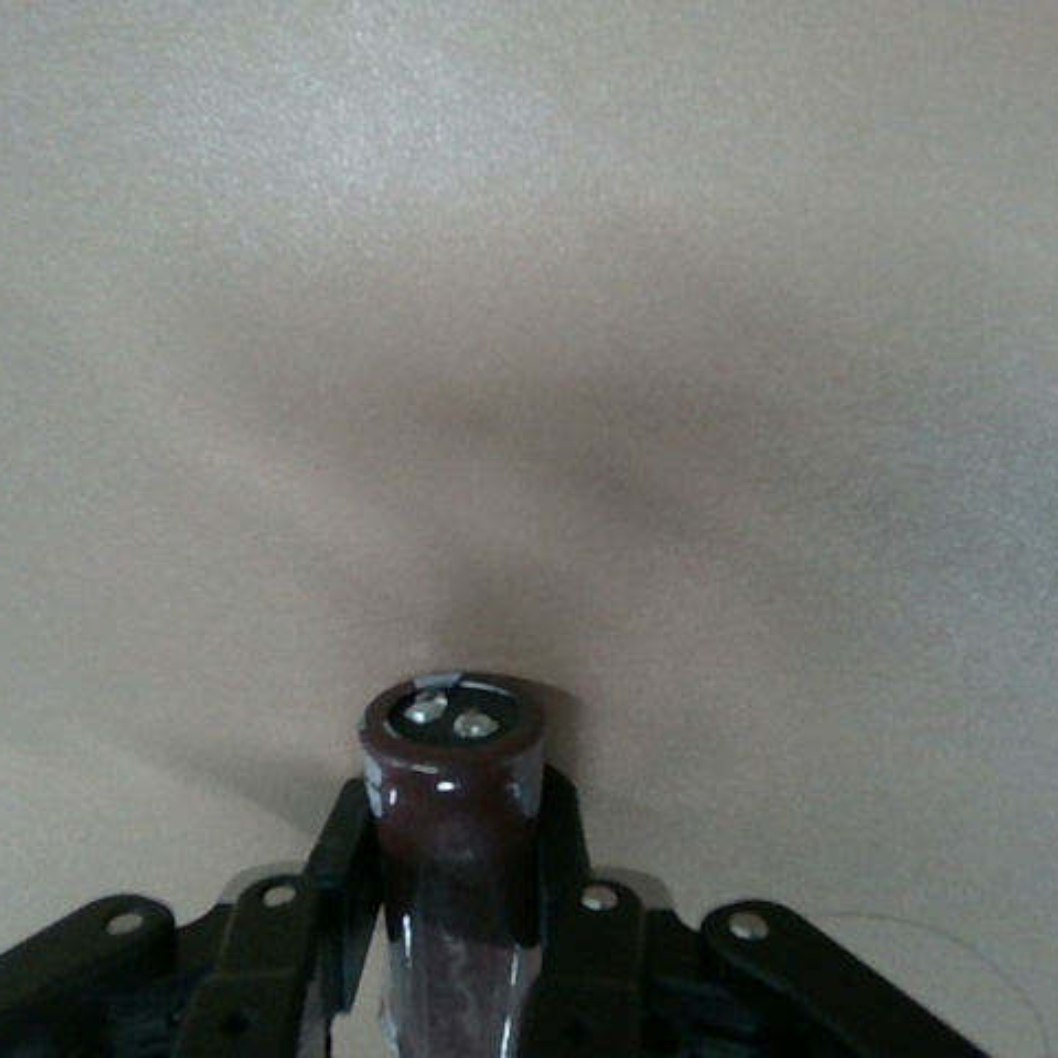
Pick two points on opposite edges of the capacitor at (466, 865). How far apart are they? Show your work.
Actual span ≈ 2.5 cm
Opposite edges: (382, 865), (538, 865)
Span in the image = 538 - 382 = 156 px
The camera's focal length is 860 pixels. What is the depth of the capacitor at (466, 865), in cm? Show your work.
Depth = focal length × actual span / span in the image = 860 × 2.5 / 156 = 13.8 cm
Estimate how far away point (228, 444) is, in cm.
14.3
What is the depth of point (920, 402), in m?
0.133
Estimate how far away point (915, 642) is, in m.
0.144
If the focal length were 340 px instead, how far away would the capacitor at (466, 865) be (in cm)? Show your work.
Depth = focal length × actual span / span in the image = 340 × 2.5 / 156 = 5.4 cm
